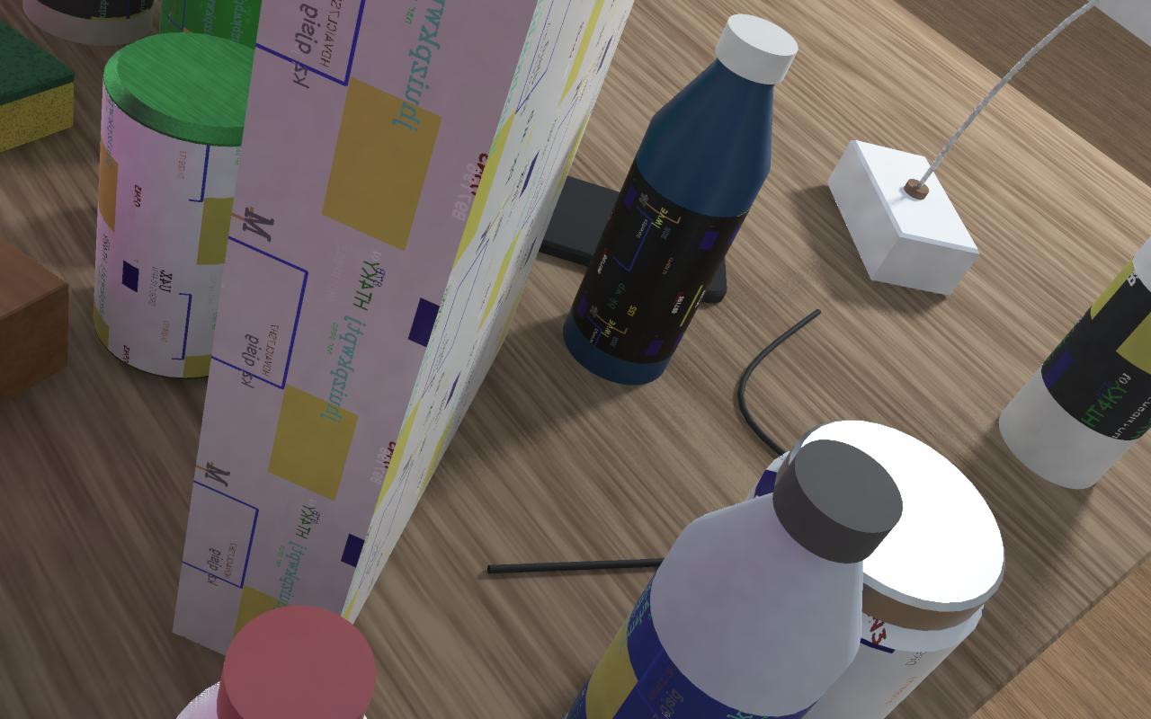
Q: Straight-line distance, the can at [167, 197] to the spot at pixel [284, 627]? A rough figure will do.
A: 0.20 metres
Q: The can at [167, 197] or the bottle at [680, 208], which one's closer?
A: the can
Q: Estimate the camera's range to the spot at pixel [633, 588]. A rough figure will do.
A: 0.44 metres
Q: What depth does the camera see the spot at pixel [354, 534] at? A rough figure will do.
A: 0.31 metres
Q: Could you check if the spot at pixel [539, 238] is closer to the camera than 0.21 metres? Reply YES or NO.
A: NO
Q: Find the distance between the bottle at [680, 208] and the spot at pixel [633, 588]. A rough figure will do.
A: 0.16 metres
